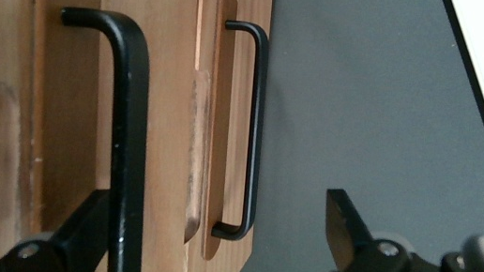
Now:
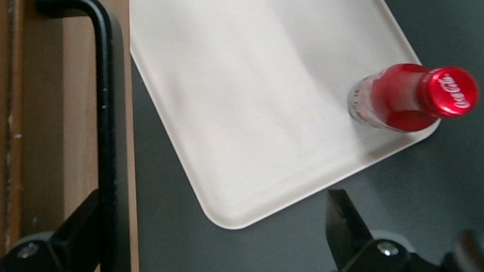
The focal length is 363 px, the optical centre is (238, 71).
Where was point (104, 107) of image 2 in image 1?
moved
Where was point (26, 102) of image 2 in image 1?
moved
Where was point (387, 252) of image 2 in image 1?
on the gripper
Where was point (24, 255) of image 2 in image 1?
on the gripper
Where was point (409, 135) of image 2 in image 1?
out of view
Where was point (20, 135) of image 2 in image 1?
moved
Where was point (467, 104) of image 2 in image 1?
out of view
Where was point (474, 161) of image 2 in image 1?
out of view
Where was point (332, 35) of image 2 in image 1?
out of view
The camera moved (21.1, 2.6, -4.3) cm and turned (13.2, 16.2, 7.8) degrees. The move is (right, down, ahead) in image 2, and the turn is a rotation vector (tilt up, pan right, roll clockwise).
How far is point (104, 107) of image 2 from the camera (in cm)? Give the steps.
Match in image 1: it moved, so can't triangulate
Depth ≈ 12.8 cm
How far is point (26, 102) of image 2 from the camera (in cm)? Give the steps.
Match in image 1: it moved, so can't triangulate
Depth ≈ 13.3 cm
